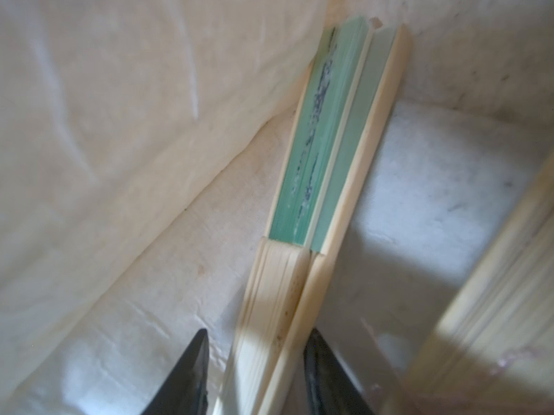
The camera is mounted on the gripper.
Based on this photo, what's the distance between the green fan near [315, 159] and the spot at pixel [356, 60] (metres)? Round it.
0.04 metres
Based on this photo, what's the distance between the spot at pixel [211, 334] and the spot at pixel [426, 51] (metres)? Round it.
0.15 metres
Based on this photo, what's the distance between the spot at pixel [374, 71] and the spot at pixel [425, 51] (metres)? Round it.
0.03 metres
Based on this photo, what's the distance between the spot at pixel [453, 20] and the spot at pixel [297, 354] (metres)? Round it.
0.13 metres
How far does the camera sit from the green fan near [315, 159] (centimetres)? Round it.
About 9 centimetres.
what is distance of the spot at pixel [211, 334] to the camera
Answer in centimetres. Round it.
Roughly 12 centimetres from the viewpoint.
